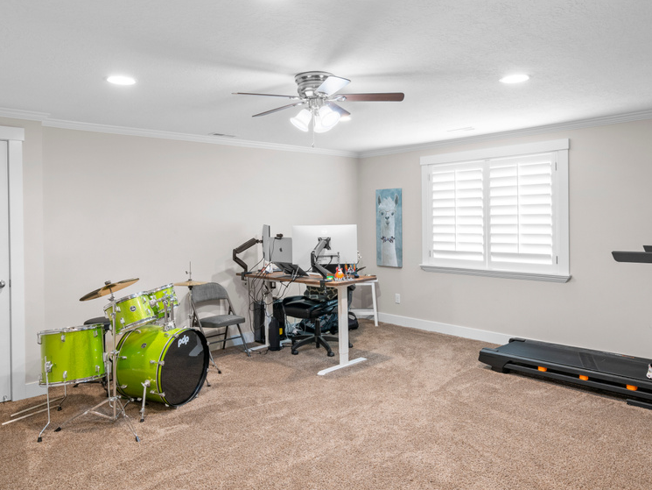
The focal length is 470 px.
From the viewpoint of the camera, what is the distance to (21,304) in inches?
152

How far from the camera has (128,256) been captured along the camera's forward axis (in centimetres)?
463

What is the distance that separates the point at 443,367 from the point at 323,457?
2.02 metres

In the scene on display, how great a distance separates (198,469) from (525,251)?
390 cm

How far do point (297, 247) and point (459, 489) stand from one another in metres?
2.79

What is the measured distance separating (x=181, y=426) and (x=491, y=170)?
4083 mm

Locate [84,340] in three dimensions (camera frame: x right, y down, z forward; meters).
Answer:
(-1.69, 0.66, 3.26)

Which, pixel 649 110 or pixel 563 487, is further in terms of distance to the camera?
pixel 649 110

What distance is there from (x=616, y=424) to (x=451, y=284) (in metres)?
2.59

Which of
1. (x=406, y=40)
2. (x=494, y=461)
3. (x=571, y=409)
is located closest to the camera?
(x=406, y=40)

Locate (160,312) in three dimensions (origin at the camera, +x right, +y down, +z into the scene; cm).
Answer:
(-130, 53, 367)

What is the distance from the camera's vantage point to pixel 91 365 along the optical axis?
3.29m

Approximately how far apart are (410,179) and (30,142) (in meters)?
4.22

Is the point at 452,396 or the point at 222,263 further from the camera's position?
the point at 222,263

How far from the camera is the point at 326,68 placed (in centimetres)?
284

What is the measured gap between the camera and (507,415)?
350 cm

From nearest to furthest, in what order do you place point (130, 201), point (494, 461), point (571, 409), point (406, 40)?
point (406, 40) < point (494, 461) < point (571, 409) < point (130, 201)

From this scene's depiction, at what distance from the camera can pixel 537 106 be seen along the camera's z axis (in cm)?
393

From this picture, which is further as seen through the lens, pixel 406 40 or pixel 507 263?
pixel 507 263

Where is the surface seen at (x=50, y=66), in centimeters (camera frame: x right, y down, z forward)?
(-162, -105, 268)

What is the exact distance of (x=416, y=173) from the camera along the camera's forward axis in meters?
6.02

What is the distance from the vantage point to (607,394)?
3916mm

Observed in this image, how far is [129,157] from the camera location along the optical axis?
4.61 m
